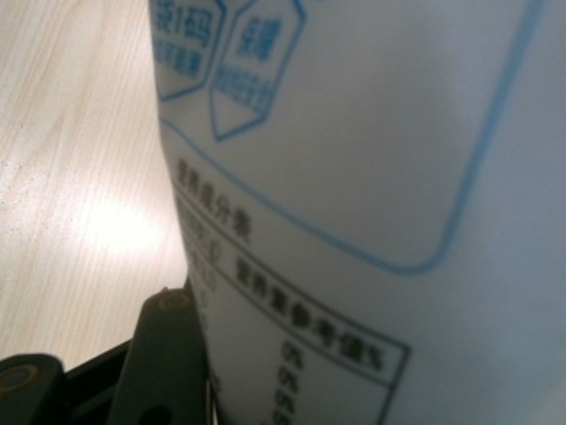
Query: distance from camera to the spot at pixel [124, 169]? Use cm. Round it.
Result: 28 cm.
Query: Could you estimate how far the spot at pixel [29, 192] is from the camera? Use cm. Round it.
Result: 18 cm.
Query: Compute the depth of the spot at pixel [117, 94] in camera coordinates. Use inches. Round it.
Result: 10 in.
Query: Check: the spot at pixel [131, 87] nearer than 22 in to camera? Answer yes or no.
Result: Yes.
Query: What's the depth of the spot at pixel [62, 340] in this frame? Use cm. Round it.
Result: 23 cm.
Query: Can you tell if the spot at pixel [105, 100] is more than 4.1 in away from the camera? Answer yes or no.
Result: Yes.
